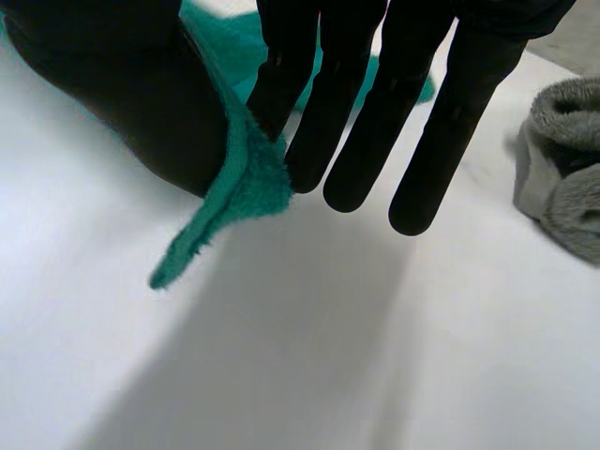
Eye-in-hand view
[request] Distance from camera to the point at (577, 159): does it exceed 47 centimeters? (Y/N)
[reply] N
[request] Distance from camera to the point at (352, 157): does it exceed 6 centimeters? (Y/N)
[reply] Y
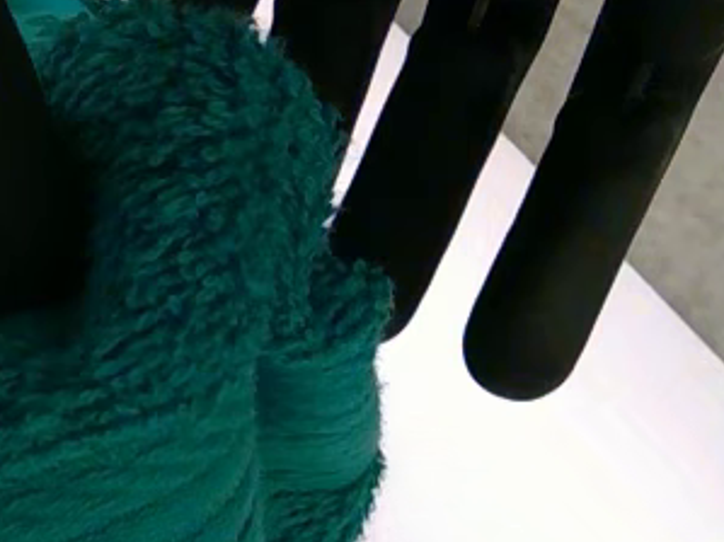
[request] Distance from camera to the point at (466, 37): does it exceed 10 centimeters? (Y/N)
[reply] Y
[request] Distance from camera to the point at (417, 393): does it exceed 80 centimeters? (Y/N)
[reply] N
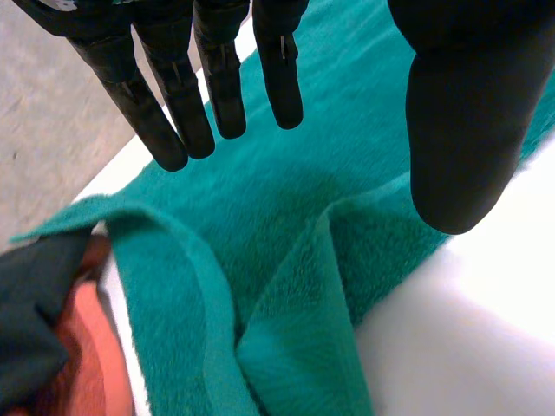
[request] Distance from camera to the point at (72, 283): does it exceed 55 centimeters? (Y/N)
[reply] N
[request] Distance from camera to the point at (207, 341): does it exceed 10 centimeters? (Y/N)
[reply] Y
